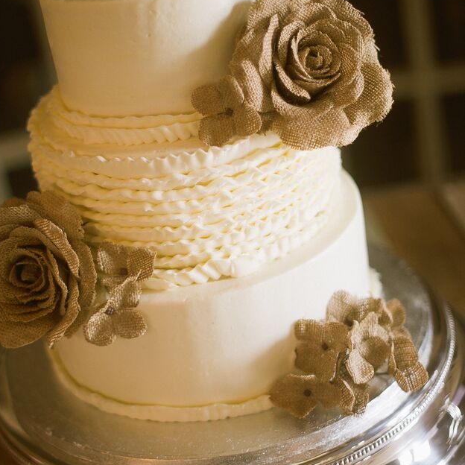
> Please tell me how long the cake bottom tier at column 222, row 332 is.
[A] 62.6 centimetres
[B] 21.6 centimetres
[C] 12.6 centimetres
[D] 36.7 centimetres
[B] 21.6 centimetres
